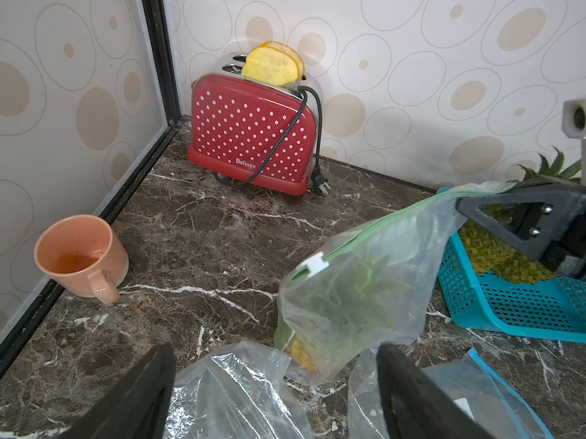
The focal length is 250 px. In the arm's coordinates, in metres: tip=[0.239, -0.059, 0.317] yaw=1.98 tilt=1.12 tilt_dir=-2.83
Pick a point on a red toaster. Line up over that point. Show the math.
Red toaster: pixel (247, 128)
Going straight down, the gripper lands at: (231, 399)
Offset right in the picture ≈ -0.013 m (measured parallel to the ground, though from here the point appears right of the landing spot)
Offset up in the picture ≈ 0.390 m
Picture right, in the arm's axes = (cos(yaw), sin(yaw)) = (cos(1.98), sin(1.98)) = (-0.398, 0.917)
Picture up, in the arm's axes = (-sin(yaw), cos(yaw)) = (-0.917, -0.398)
Move = offset right * picture right + offset up * picture up = -0.013 * (-0.398, 0.917) + 0.390 * (-0.917, -0.398) = (-0.352, -0.167) m
New position = tip + move = (0.239, -0.059) + (-0.352, -0.167) = (-0.113, -0.226) m
Distance to move = sqrt((-0.352)^2 + (-0.167)^2) = 0.390 m
Lined up already (within 0.02 m)? 0.390 >= 0.02, so no
